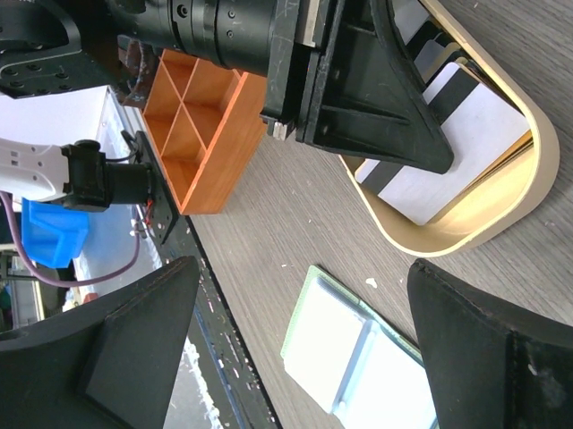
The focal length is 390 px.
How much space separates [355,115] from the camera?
7.93 inches

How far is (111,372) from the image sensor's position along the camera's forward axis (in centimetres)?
8.7

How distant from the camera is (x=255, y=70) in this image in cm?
20.4

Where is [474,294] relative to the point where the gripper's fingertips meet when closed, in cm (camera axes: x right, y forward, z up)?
(4.4, -4.9, -0.1)

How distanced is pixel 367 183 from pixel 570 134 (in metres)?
0.11

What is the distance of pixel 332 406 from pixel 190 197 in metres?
0.25

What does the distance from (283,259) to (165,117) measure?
28.1cm

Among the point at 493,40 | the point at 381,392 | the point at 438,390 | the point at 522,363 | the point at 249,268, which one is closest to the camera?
the point at 522,363

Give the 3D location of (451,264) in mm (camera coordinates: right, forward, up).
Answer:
(106, 242, -32)

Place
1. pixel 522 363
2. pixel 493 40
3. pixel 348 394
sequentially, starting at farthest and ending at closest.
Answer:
pixel 348 394, pixel 493 40, pixel 522 363

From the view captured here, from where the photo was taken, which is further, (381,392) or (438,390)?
(381,392)

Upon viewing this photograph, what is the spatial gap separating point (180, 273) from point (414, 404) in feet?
0.68

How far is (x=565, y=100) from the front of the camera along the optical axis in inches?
7.58

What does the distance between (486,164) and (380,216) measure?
0.07m

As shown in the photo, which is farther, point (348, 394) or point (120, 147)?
point (120, 147)

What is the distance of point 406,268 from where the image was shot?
268mm

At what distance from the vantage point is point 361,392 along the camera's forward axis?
294 millimetres

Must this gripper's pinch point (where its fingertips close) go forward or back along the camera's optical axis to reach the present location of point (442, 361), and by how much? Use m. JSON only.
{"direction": "back", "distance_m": 0.041}

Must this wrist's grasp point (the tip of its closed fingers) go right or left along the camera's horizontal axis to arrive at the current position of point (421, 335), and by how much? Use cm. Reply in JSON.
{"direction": "right", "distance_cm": 4.1}

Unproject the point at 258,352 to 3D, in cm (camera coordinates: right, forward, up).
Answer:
(-2.9, 41.1, -14.7)

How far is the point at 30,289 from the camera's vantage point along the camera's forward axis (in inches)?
150.65

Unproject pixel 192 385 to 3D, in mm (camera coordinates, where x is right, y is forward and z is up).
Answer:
(-126, 524, -231)

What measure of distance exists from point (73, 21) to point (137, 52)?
0.33 m

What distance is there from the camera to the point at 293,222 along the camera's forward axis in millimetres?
364

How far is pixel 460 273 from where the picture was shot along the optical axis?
0.24 meters

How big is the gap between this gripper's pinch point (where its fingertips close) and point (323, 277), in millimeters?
183

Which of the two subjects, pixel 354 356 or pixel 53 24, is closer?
pixel 53 24
